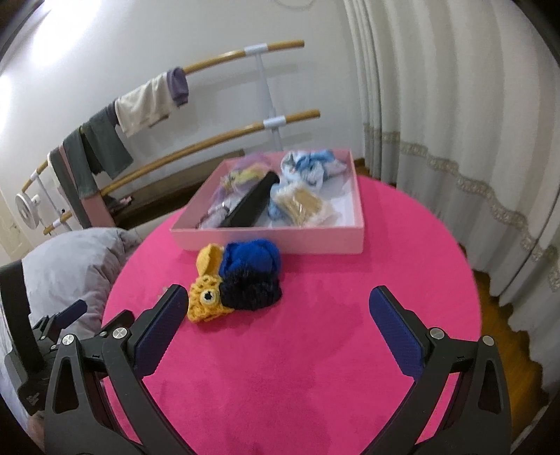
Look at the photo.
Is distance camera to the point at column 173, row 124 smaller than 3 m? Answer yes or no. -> yes
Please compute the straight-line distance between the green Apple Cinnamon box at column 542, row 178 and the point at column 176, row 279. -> I'd need a view that shows the green Apple Cinnamon box, and this one doesn't.
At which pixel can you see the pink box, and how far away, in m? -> column 273, row 238, 0.287 m
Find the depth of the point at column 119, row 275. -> The distance from the camera to the point at column 119, row 275 is 0.329 m.
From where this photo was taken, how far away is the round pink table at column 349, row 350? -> From where the picture was taken, the round pink table at column 349, row 350 is about 0.186 m away.
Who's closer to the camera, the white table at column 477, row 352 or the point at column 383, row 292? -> The camera can't see the white table from here.
